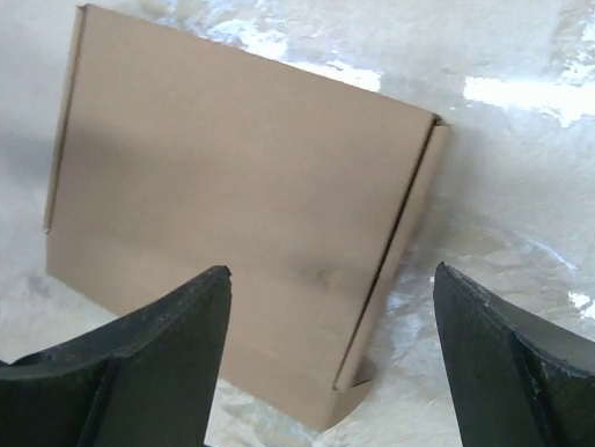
camera range to the point at (565, 412):
6.1 cm
the point at (184, 42) depth from viewpoint:
22.1 cm
distance from camera to the point at (478, 372):
9.9 cm
the point at (261, 409) range from camera:
27.1 cm
the point at (110, 356) depth estimate:
7.7 cm
the point at (551, 71) ↔ the point at (478, 372) distance:
14.4 cm
